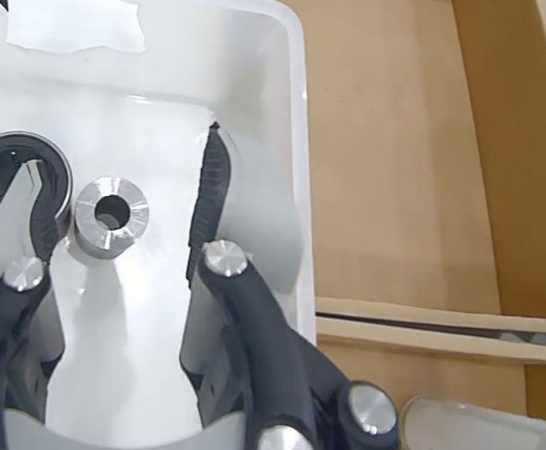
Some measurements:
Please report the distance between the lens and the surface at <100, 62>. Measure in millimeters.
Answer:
Roughly 240 millimeters from the viewpoint.
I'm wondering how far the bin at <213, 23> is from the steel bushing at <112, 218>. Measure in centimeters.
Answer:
Looks like 12 centimeters.
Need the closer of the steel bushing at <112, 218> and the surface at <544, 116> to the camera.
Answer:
Should be the steel bushing at <112, 218>.
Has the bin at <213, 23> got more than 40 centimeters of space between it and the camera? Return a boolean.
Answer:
False
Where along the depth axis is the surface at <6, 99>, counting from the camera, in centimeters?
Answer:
It's 24 centimeters away.
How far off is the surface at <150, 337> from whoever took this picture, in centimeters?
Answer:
Close to 26 centimeters.
